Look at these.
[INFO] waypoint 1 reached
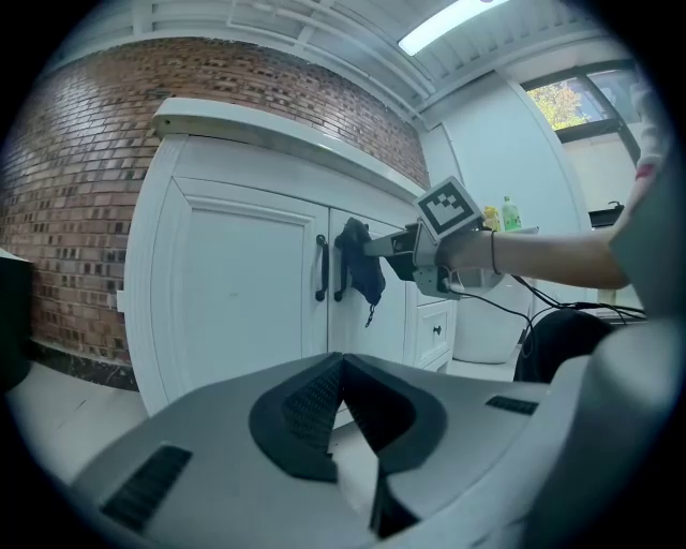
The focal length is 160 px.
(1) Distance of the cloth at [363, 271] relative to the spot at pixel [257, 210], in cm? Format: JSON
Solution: {"result_cm": 22.0}
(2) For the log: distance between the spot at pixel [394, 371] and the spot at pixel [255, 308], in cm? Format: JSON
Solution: {"result_cm": 26.0}
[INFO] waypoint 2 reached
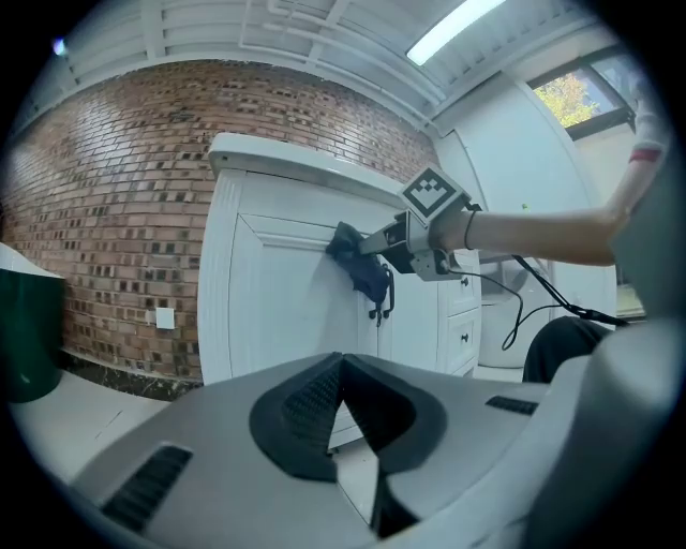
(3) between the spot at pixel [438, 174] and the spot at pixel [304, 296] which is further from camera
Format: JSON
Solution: {"result": "spot at pixel [304, 296]"}
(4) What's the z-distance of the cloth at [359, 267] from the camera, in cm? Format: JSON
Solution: {"result_cm": 29.7}
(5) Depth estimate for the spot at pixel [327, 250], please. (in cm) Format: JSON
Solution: {"result_cm": 32.1}
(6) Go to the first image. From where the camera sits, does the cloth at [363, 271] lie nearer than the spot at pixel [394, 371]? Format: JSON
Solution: {"result": false}
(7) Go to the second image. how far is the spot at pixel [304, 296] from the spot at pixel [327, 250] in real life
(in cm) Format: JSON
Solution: {"result_cm": 10.4}
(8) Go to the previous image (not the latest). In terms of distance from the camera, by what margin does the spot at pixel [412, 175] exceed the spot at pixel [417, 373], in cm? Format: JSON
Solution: {"result_cm": 147.1}
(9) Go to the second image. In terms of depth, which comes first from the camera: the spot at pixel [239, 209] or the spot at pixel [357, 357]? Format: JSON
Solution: {"result": "spot at pixel [357, 357]"}
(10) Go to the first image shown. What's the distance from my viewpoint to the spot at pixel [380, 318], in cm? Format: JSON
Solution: {"result_cm": 40.6}
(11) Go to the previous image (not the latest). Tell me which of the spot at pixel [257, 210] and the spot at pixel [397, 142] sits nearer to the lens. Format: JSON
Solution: {"result": "spot at pixel [257, 210]"}
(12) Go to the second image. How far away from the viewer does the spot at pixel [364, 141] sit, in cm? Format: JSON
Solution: {"result_cm": 121.1}
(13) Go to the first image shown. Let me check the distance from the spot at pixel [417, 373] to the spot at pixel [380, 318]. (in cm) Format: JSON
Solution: {"result_cm": 34.3}
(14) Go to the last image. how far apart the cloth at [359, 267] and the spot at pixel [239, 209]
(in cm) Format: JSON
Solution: {"result_cm": 26.4}
